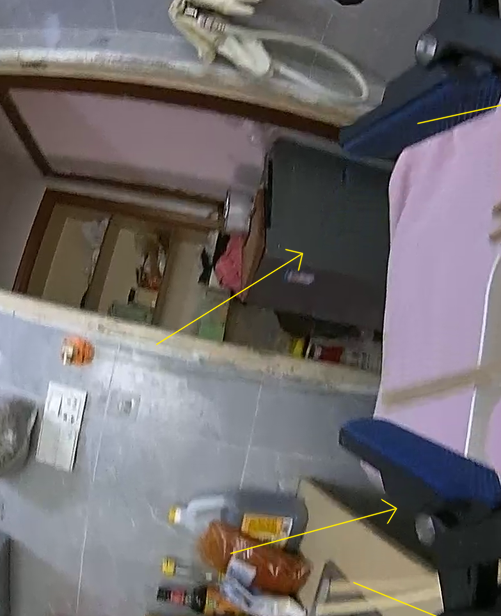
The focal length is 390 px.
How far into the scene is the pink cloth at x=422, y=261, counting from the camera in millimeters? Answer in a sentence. Seen from the camera, the pink cloth at x=422, y=261 lies at a depth of 470 millimetres.
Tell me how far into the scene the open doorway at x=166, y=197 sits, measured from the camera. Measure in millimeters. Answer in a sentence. The open doorway at x=166, y=197 is at a depth of 2033 millimetres.
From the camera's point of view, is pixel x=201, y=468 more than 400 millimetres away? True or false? true
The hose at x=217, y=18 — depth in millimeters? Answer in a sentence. The hose at x=217, y=18 lies at roughly 766 millimetres from the camera.
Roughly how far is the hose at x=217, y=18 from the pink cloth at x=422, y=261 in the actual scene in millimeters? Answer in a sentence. Measured point to point, the hose at x=217, y=18 and the pink cloth at x=422, y=261 are 769 millimetres apart.
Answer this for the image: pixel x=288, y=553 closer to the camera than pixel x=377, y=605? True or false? false
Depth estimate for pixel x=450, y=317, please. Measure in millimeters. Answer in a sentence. The estimated depth of pixel x=450, y=317 from the camera is 392 millimetres.
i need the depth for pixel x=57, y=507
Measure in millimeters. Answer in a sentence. The depth of pixel x=57, y=507 is 674 millimetres.
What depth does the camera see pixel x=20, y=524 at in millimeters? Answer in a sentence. From the viewpoint of this photo, pixel x=20, y=524 is 649 millimetres away.
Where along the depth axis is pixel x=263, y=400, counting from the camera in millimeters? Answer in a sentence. The camera is separated from pixel x=263, y=400 by 790 millimetres.
